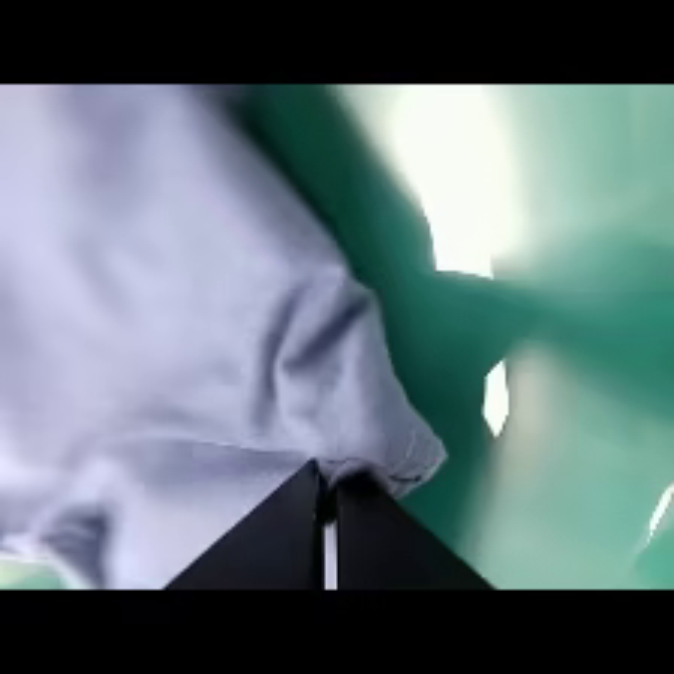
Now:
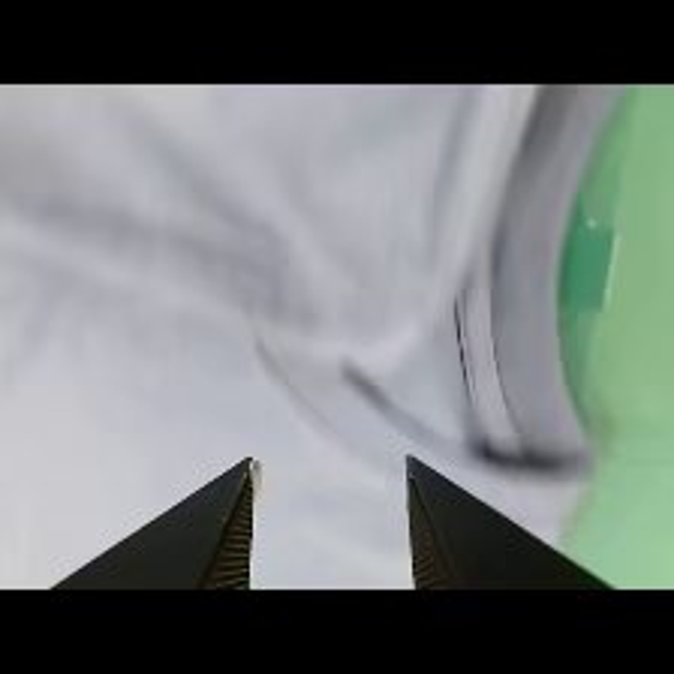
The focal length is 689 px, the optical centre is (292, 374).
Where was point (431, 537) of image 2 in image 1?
on the gripper
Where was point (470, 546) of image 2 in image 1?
on the gripper
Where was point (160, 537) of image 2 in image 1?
on the gripper
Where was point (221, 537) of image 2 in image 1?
on the gripper
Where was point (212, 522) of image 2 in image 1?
on the gripper
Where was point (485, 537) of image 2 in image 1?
on the gripper
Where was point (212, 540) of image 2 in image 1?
on the gripper
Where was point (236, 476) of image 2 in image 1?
on the gripper
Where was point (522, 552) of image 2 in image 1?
on the gripper
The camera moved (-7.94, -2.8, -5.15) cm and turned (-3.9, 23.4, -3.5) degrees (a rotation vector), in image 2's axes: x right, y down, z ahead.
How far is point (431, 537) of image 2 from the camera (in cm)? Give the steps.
In image 1: it moves with the camera, so can't triangulate
Depth by eye ≈ 14.6 cm
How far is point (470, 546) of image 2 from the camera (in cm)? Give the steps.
In image 1: it moves with the camera, so can't triangulate
Depth by eye ≈ 12.1 cm
